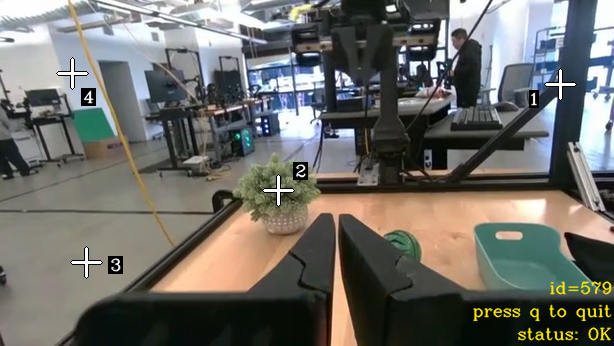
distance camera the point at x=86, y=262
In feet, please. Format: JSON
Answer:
{"answer_ft": 7}
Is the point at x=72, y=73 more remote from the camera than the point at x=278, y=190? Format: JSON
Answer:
{"answer": true}
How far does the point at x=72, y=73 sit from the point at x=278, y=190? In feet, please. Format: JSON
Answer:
{"answer_ft": 21}
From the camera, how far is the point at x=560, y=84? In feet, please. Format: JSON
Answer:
{"answer_ft": 2}
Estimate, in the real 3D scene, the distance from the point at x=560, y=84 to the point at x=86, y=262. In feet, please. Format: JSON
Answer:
{"answer_ft": 9}
